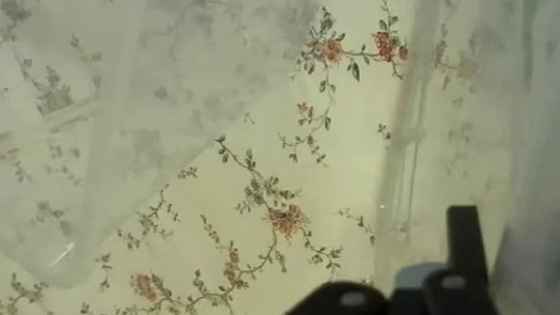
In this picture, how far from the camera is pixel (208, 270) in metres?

Its depth is about 0.760 m.

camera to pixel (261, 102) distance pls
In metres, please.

Looks like 0.621 m.

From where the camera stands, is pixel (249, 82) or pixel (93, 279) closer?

Pixel (249, 82) is closest.

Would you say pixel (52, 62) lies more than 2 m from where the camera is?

no

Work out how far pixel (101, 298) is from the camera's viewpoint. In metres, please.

About 0.881 m.

